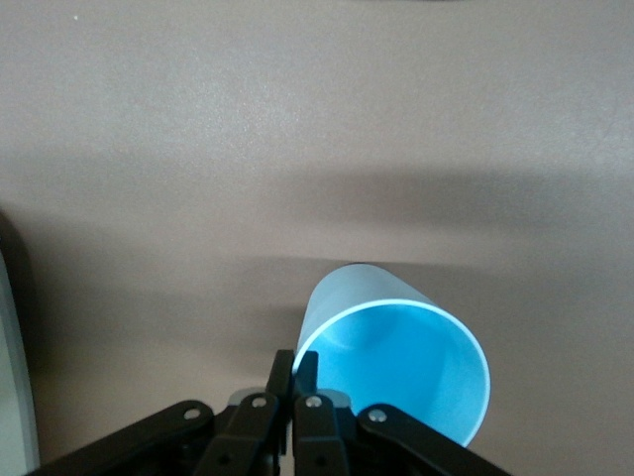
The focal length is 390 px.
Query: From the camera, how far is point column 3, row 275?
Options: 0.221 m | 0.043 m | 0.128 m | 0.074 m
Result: 0.221 m
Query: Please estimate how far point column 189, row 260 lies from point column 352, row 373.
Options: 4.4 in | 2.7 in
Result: 4.4 in
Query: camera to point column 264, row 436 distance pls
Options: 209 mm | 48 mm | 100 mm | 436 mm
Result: 100 mm
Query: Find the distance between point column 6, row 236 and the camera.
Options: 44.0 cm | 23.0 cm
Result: 23.0 cm
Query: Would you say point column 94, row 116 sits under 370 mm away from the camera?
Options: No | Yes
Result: Yes
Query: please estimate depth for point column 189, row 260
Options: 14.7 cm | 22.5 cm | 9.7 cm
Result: 22.5 cm
